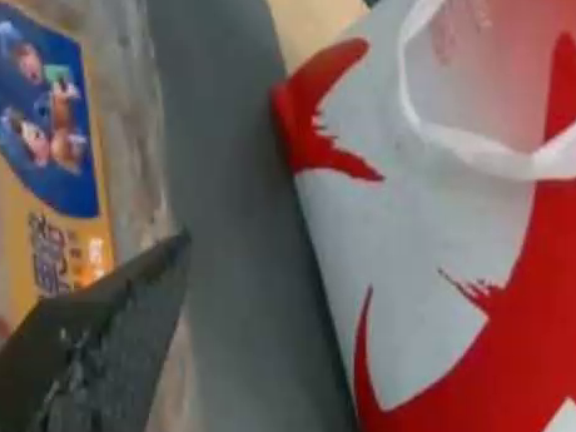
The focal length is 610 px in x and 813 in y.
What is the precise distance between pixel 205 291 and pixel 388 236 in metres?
0.10

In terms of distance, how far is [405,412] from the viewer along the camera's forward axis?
32.0 cm

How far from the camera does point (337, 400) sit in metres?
0.36

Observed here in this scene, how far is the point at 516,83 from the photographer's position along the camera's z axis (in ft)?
0.92

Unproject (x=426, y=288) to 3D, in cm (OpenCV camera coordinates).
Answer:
(7.4, 2.9, 31.5)

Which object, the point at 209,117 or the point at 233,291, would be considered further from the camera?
the point at 209,117

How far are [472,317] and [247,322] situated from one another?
0.12 metres

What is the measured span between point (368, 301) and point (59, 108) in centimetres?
19.0

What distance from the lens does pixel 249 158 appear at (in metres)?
0.41

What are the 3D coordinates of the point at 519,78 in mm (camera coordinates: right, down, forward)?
(110, -50, 281)

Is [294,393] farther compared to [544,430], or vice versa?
[294,393]

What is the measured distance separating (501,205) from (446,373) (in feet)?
0.23

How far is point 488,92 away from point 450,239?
0.193ft

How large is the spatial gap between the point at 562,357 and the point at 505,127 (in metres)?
0.09

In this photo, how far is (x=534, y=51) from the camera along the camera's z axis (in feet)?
0.92

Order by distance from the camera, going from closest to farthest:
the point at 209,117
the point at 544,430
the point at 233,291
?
1. the point at 544,430
2. the point at 233,291
3. the point at 209,117

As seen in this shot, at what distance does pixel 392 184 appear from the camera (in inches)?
13.60

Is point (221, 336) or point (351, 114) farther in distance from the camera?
point (351, 114)

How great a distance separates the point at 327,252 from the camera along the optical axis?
39.2cm

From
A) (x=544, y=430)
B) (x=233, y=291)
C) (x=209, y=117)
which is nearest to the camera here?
(x=544, y=430)

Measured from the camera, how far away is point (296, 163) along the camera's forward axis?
0.43 m

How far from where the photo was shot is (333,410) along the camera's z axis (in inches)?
14.03

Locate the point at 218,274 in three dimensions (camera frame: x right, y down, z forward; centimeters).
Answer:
(-3.5, 2.3, 32.3)
